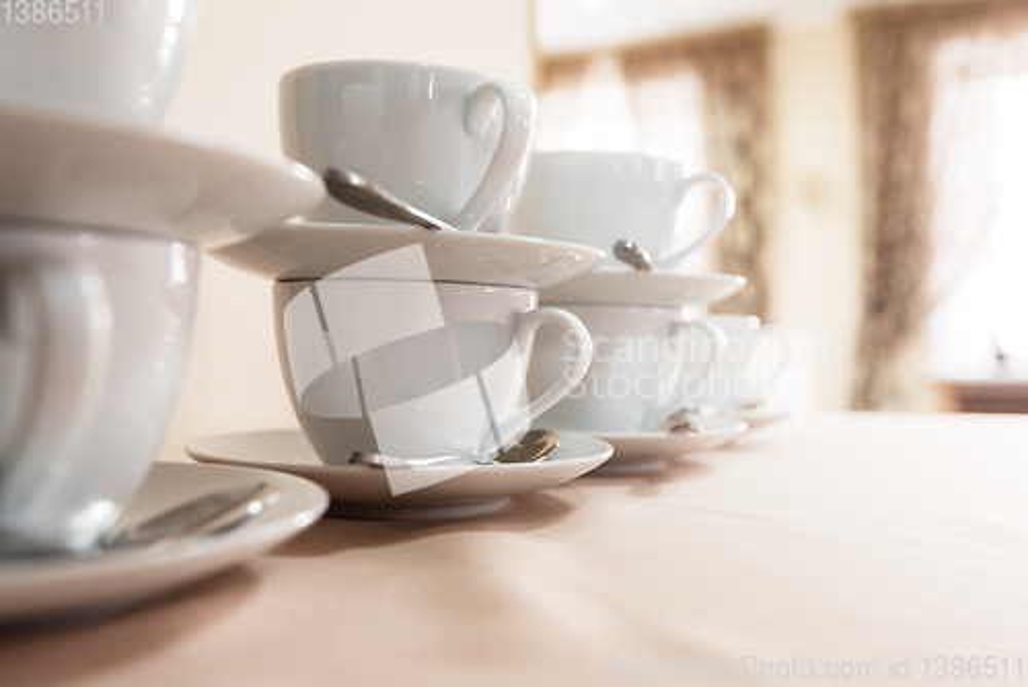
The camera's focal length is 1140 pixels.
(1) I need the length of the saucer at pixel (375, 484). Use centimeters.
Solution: Roughly 14.3cm.
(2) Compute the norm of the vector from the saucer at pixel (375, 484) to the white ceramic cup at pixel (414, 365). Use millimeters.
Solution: Best guess: 46mm.
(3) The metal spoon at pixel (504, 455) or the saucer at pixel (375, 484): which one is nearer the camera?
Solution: Should be the saucer.
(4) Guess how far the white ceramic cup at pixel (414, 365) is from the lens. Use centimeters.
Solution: Depth: 39.4cm.
